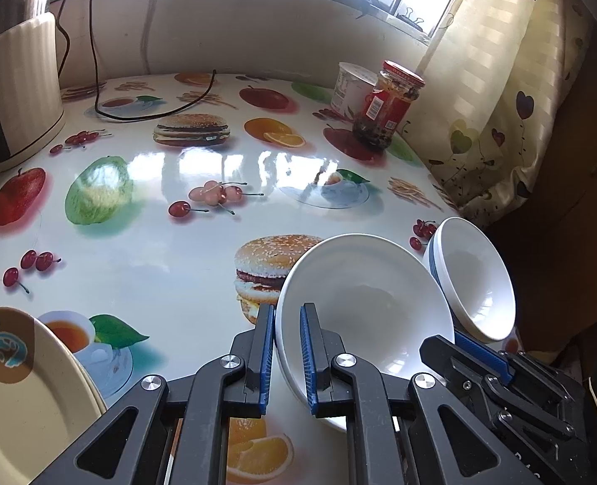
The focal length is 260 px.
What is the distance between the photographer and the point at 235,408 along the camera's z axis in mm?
64

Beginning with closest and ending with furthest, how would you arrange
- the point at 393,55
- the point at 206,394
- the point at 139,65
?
the point at 206,394, the point at 139,65, the point at 393,55

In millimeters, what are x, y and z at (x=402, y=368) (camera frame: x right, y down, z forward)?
(67, 80, 139)

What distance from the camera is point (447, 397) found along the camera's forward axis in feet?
0.184

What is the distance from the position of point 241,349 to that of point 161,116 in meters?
0.315

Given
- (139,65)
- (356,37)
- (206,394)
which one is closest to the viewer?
(206,394)

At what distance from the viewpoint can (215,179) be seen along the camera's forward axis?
0.232 metres

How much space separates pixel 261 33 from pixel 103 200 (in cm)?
41.0

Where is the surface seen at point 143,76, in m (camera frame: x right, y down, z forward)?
(-0.275, -0.304, 0.330)

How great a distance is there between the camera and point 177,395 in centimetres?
6.3

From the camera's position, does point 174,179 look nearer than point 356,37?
Yes

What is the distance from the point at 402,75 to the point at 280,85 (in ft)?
0.802

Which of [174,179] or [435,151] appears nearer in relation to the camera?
[174,179]

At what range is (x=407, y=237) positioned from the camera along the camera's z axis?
27.2cm

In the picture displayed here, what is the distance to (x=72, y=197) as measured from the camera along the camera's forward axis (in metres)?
0.167

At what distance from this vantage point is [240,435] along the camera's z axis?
12.2cm

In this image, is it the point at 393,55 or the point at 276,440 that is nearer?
the point at 276,440

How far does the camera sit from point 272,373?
0.501 ft

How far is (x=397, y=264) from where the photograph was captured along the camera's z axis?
0.534ft

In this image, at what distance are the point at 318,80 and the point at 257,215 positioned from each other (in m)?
0.423

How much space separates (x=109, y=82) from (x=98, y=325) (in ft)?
1.421

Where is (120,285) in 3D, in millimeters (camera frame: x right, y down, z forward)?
(-126, 30, 149)

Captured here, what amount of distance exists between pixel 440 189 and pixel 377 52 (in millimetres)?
348
